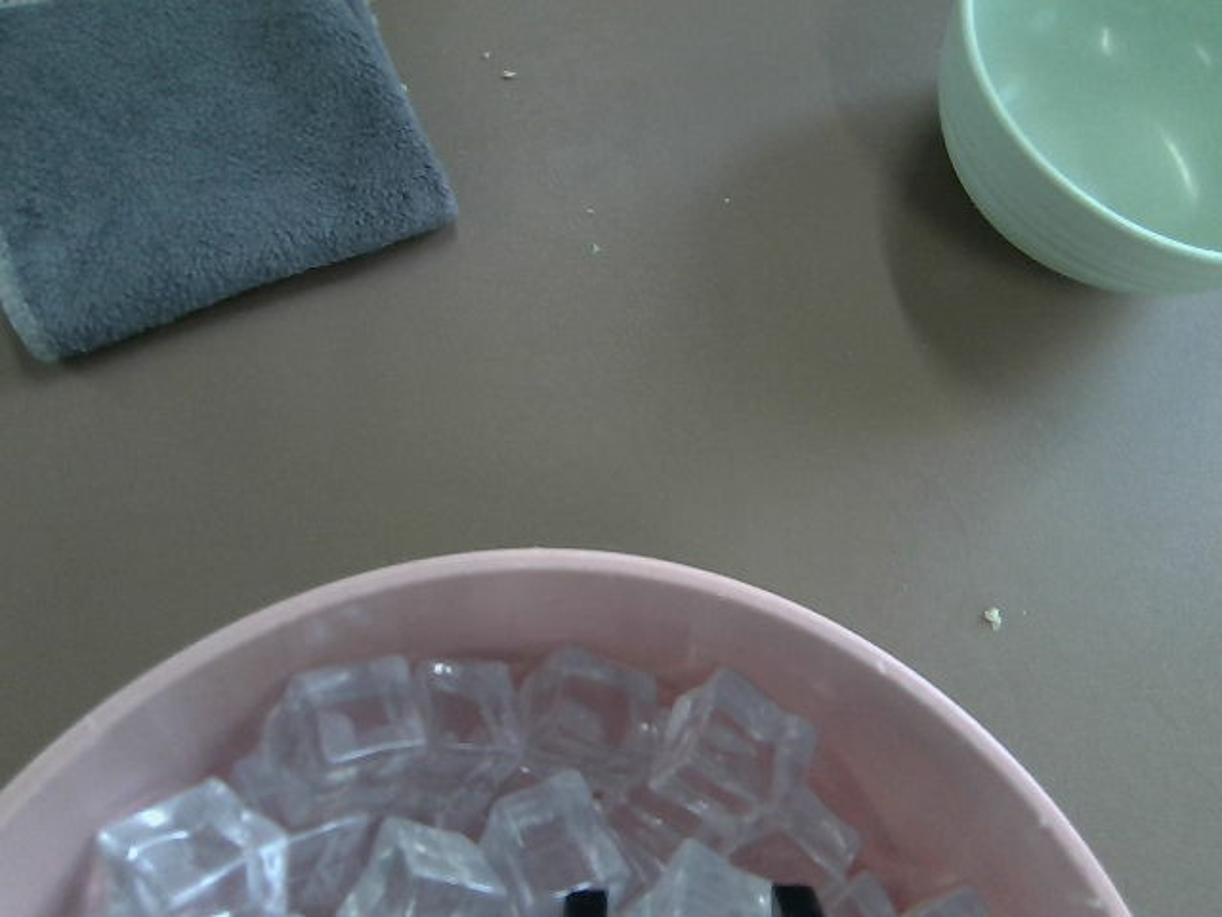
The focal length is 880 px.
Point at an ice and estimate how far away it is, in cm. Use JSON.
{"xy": [548, 841], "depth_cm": 17.2}
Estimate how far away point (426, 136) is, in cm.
27.8
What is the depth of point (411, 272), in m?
0.263
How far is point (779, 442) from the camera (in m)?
0.260
